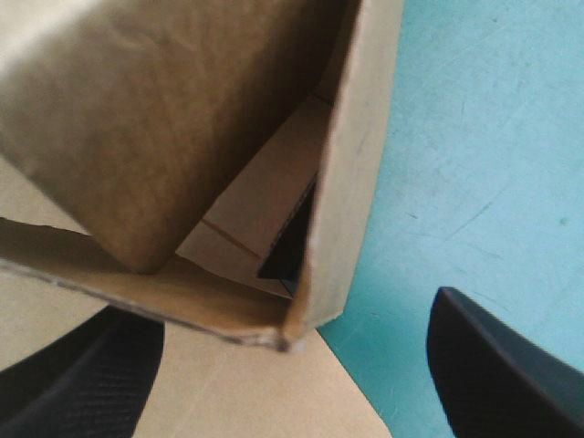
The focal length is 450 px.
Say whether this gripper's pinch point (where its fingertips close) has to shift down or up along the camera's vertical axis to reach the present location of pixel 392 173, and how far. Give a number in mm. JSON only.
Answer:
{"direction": "up", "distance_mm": 45}

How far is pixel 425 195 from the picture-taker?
0.797 ft

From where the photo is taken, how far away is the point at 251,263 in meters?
0.25

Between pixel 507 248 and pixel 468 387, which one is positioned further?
pixel 507 248

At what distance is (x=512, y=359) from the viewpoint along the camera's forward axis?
84mm

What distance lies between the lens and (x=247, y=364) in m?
0.24

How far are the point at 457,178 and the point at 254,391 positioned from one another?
155 millimetres

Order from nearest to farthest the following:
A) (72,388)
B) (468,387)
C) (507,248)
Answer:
(72,388) < (468,387) < (507,248)

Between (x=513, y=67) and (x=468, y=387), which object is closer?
(x=468, y=387)

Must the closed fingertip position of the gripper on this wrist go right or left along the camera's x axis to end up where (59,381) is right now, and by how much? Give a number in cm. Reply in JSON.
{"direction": "left", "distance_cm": 3.8}

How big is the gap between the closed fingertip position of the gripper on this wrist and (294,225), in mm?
126

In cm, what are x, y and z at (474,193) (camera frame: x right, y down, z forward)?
(9.7, -0.2, 24.0)

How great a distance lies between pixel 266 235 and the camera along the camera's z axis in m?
0.25

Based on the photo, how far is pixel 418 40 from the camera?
25.9 cm

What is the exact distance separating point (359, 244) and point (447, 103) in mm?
94

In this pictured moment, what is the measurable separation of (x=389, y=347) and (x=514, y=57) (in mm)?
171

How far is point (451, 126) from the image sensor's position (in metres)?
0.25

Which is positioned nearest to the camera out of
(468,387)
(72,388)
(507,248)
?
(72,388)

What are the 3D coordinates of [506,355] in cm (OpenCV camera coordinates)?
(4.1, 3.0, 8.6)

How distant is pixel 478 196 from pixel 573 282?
6.1 centimetres

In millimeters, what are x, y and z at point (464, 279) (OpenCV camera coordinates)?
(89, 42, 233)

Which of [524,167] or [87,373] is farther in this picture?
[524,167]

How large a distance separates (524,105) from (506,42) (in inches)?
1.48

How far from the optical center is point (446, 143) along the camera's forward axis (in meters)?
0.25

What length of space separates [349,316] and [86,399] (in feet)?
0.56

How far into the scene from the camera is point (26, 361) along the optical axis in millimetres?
80

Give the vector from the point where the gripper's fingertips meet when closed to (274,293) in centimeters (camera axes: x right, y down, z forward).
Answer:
(-1.0, 1.9, 11.9)
